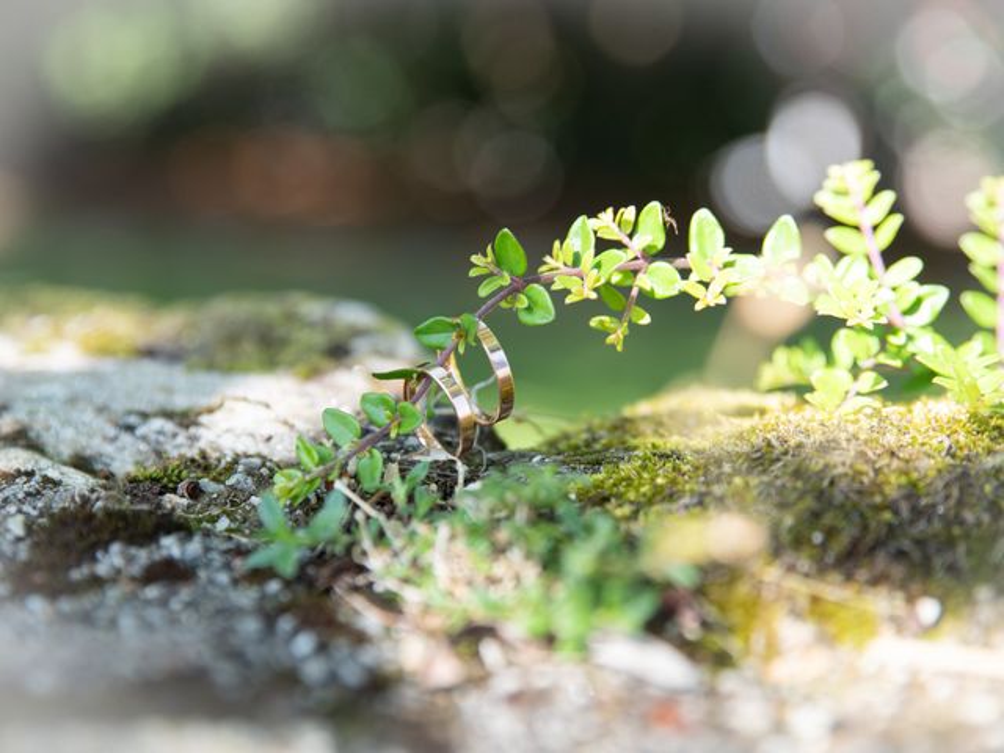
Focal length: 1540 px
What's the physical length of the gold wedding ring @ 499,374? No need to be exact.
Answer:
2 cm
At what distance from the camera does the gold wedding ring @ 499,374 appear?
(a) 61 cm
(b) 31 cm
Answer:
(b) 31 cm
